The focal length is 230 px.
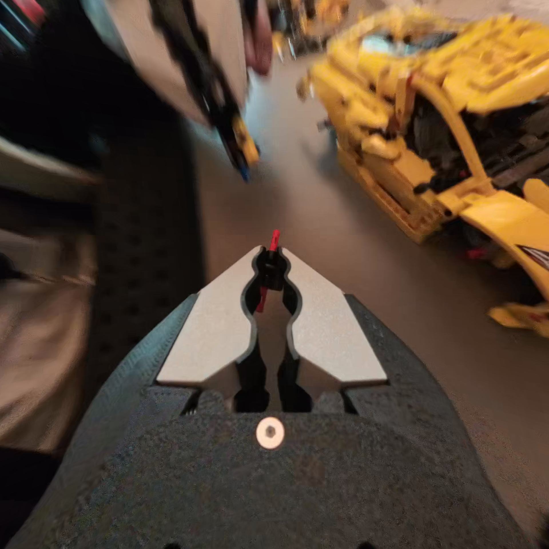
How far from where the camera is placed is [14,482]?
0.137m

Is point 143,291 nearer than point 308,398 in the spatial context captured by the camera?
No

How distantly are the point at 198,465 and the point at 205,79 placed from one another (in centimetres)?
15.8

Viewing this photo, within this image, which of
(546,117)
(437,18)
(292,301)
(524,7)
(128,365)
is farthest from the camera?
(524,7)

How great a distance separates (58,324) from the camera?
0.202 meters

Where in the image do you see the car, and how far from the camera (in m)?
(431, 148), 0.158 m

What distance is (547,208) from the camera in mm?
111

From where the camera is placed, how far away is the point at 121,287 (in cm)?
18.3

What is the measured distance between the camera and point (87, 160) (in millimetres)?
278

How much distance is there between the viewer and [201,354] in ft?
0.232

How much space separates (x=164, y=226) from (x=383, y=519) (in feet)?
0.699

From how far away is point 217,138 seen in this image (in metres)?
0.258

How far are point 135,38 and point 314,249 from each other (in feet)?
0.531

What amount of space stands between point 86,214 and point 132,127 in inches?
4.44

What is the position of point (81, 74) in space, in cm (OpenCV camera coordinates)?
(-19.4, -20.1, 23.2)

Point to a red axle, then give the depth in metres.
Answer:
[274, 237], 0.157 metres

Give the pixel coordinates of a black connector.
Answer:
(272, 272)

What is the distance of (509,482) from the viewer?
0.358ft

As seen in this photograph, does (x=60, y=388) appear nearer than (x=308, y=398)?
No

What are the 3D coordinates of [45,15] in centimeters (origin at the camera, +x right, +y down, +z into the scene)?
(-20.5, -23.1, 20.6)
